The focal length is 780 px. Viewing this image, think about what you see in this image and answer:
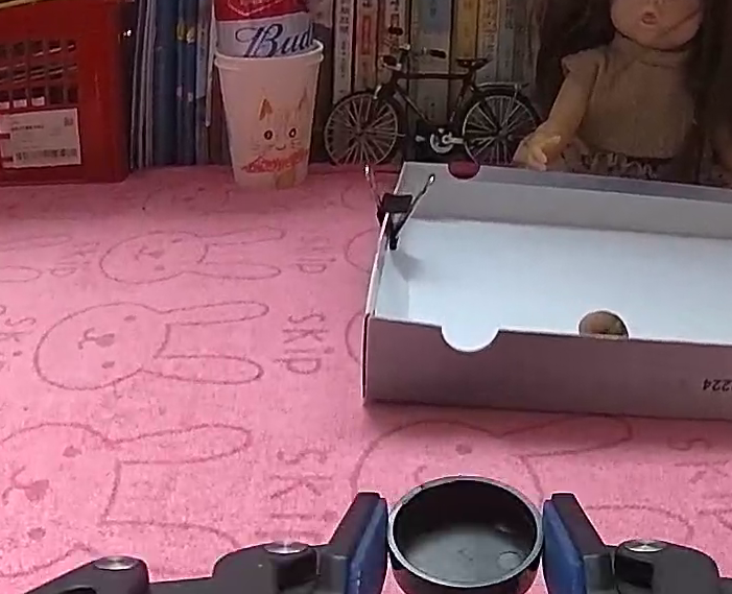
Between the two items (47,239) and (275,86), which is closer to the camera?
(47,239)

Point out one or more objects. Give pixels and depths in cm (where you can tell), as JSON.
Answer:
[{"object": "black round cap", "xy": [466, 542], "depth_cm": 15.8}, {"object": "desk", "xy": [58, 399], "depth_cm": 29.5}, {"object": "binder clip", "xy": [395, 216], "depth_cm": 39.8}, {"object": "small round nut", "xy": [604, 326]}]

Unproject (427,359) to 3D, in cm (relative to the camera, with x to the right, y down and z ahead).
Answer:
(2.3, 2.3, 28.6)

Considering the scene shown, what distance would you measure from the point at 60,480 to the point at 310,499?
0.289 feet

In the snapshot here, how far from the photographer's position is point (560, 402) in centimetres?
28.8

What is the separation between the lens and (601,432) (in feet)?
0.912

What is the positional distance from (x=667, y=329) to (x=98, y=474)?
0.265m

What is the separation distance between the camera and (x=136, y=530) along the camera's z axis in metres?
0.229

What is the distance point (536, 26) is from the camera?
21.43 inches

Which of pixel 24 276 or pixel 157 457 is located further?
pixel 24 276

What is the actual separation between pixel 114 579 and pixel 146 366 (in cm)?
23.6

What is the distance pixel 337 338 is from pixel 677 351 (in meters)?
0.147

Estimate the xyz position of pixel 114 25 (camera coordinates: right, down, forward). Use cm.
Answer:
(-19.2, -20.1, 53.8)

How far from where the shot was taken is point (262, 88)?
1.690 ft

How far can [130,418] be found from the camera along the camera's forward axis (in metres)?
0.286

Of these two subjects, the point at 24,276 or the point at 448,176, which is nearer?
the point at 24,276

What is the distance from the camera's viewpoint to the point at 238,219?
493 millimetres

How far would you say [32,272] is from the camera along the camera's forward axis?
0.411 m
